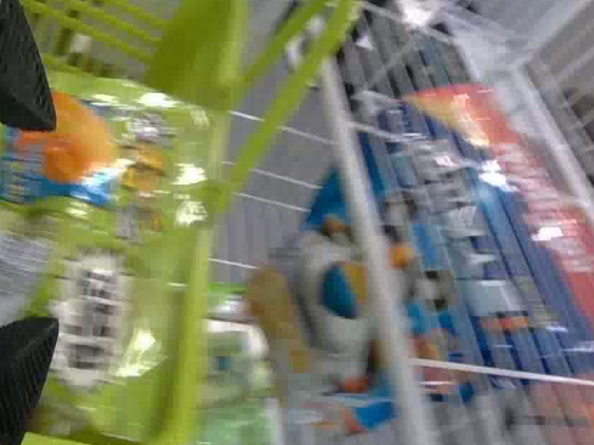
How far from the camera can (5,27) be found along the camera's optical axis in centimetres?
13.2

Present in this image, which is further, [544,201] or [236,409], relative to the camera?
[236,409]

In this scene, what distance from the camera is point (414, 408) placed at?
0.828ft

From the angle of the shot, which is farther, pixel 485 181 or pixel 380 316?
pixel 485 181

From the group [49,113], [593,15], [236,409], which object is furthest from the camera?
[593,15]

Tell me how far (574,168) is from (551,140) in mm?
33

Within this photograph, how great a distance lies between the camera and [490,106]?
53.3cm

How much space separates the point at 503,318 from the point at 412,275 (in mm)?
74

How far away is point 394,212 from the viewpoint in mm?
486

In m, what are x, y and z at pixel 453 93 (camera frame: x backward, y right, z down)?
(-0.532, 0.144, -0.120)

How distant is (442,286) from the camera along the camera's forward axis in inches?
17.35

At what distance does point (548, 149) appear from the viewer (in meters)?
0.515

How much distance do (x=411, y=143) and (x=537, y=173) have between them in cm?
10.9

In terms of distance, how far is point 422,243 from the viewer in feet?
1.517

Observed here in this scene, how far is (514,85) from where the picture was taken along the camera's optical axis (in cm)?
56.3

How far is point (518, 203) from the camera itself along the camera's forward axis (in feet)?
1.535

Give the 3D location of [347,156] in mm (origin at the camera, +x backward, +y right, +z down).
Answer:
(-339, 29, -39)

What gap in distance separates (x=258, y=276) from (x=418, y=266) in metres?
0.196

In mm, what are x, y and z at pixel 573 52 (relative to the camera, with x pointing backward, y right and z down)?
(-1925, 915, -568)

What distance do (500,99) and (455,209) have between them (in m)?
0.149

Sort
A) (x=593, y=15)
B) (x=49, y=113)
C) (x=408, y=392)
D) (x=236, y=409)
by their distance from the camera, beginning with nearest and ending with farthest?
(x=49, y=113)
(x=408, y=392)
(x=236, y=409)
(x=593, y=15)

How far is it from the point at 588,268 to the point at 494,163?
110 millimetres

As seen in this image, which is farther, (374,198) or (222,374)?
(222,374)
